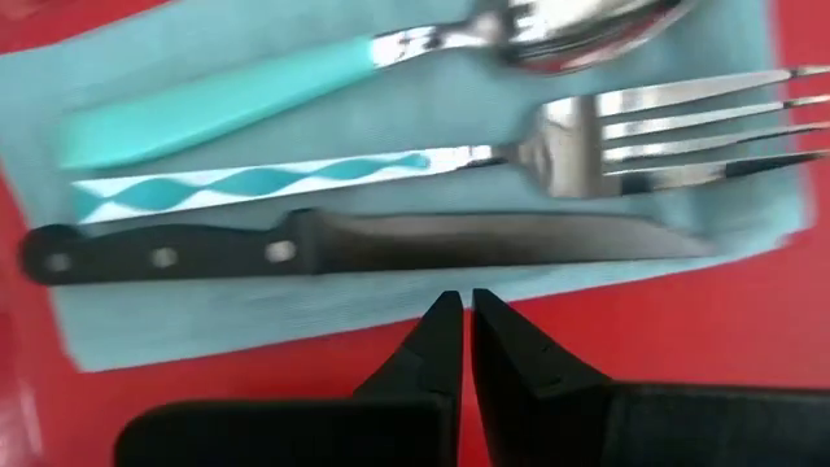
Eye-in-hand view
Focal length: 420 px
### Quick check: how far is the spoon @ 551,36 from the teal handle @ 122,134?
About 136 millimetres, straight-line.

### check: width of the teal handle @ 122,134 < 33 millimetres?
yes

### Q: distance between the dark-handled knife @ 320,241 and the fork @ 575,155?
79 millimetres

